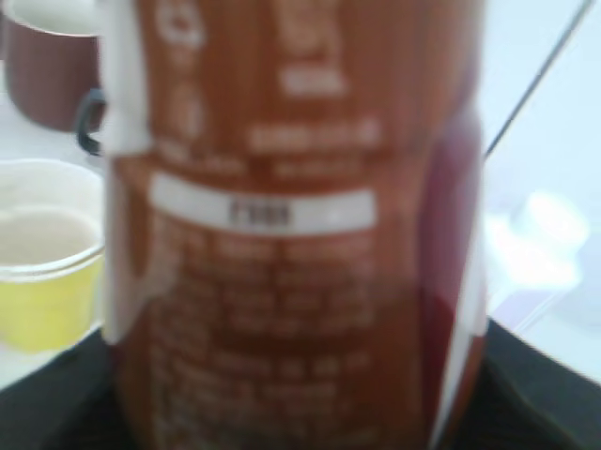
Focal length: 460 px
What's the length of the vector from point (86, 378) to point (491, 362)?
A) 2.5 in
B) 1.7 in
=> A
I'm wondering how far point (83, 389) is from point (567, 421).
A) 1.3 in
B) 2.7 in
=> B
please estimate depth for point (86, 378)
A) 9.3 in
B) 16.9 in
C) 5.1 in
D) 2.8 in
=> D
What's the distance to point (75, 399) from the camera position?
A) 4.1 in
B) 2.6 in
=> B
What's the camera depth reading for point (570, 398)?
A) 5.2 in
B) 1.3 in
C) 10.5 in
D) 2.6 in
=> D
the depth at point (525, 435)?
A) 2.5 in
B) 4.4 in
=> A
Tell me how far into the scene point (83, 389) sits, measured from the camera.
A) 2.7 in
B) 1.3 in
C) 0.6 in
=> A
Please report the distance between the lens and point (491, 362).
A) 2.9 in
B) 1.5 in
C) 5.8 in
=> A
